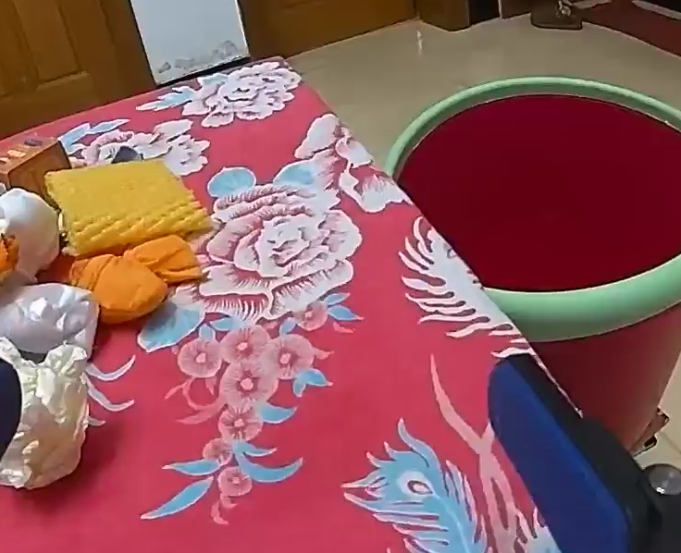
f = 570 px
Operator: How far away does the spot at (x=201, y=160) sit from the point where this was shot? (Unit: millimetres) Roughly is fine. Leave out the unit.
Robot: 381
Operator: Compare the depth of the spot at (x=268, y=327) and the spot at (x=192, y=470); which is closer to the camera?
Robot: spot at (x=192, y=470)
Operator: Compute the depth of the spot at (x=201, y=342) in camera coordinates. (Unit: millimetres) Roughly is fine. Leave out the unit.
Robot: 243
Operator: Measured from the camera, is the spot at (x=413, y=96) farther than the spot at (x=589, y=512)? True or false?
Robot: true
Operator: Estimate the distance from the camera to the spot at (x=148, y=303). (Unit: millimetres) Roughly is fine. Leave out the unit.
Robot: 247
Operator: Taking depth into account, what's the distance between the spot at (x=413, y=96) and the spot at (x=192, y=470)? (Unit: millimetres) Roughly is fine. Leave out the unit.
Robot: 1697
